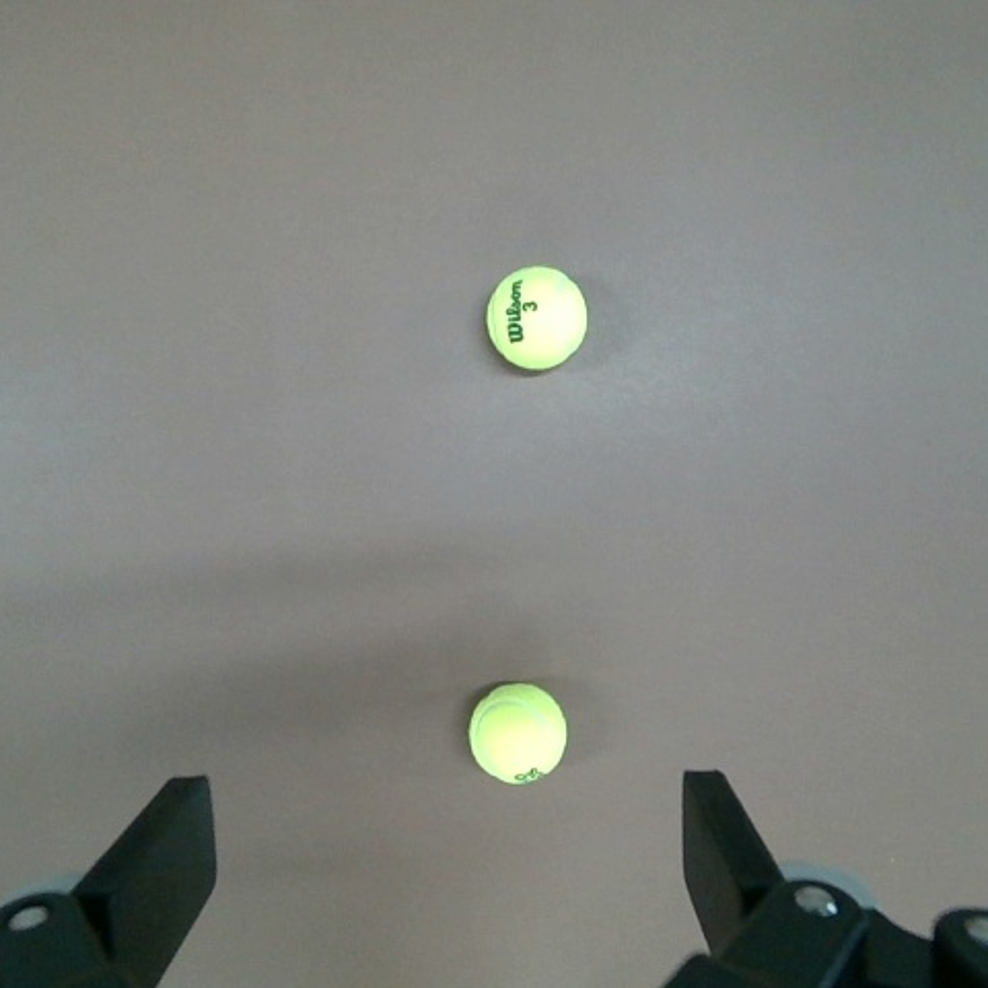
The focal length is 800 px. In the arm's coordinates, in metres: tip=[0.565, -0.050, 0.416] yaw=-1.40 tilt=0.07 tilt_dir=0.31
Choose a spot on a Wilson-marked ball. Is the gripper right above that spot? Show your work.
Wilson-marked ball: at (536, 318)
Going straight down, the gripper lands at: (487, 548)
Gap right in the image ≈ 0.035 m
Gap up in the image ≈ 0.157 m
Image right, in the arm's axes = (cos(yaw), sin(yaw)) = (cos(-1.40), sin(-1.40)) = (0.170, -0.985)
Image up, in the arm's axes = (-sin(yaw), cos(yaw)) = (0.985, 0.170)
Move = gap right × image right + gap up × image up = 0.035 × (0.170, -0.985) + 0.157 × (0.985, 0.170) = (0.161, -0.008) m
Target = tip + move = (0.565, -0.050) + (0.161, -0.008) = (0.726, -0.058) m
Distance to move = √(0.161² + (-0.008)²) = 0.161 m
Lined up (within 0.02 m)? 0.161 ≥ 0.02, so no
